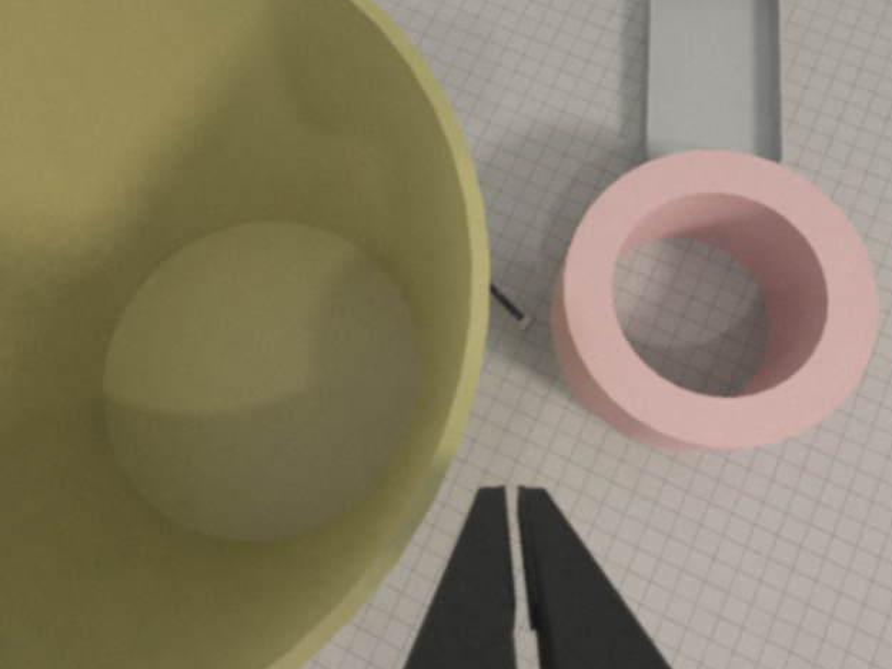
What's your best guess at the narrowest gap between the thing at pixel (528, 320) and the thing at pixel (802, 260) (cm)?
approximately 0.7 cm
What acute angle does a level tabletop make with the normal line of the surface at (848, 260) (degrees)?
approximately 90 degrees
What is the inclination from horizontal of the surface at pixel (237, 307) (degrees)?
approximately 0 degrees
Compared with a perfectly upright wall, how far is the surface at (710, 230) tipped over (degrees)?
approximately 0 degrees
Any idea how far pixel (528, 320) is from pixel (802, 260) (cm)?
approximately 10.6 cm
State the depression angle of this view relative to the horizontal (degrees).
approximately 78 degrees
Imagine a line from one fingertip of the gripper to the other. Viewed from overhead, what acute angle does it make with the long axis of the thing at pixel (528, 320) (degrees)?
approximately 47 degrees
